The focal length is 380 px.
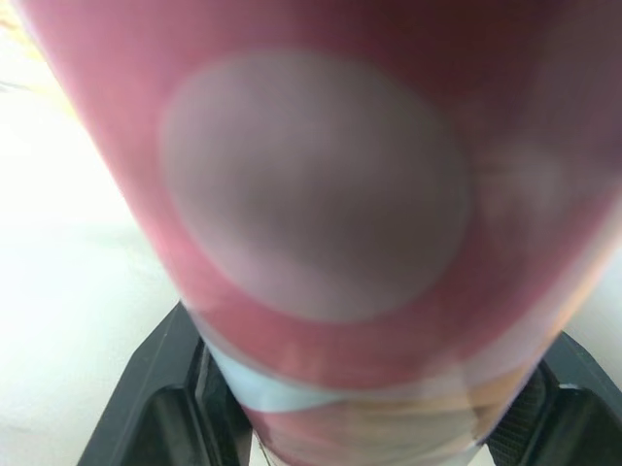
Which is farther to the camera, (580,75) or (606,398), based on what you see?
(606,398)

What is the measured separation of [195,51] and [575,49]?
0.037 meters

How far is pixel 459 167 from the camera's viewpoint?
0.041 metres

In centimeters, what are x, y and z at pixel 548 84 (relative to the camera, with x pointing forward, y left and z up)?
(3.7, -2.3, 1.5)

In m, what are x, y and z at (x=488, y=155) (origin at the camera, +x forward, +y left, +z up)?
(0.040, -0.019, 0.008)

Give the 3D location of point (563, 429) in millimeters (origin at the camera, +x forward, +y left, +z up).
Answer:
(61, -41, -32)

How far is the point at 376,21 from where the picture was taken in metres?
0.035

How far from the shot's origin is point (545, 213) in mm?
46

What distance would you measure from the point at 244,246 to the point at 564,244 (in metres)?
0.043

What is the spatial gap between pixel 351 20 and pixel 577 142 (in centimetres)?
2.8

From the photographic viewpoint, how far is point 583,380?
0.197 ft

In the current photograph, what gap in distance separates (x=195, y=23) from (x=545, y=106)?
0.036m

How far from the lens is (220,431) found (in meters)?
0.062

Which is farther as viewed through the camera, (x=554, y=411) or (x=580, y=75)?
(x=554, y=411)

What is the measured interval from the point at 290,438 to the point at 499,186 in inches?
2.07

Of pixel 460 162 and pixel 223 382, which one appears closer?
pixel 460 162

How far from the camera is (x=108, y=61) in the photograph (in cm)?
4.0

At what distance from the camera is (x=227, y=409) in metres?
0.063

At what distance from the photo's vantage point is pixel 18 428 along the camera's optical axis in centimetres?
11.5

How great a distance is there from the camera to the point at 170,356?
6.2 centimetres
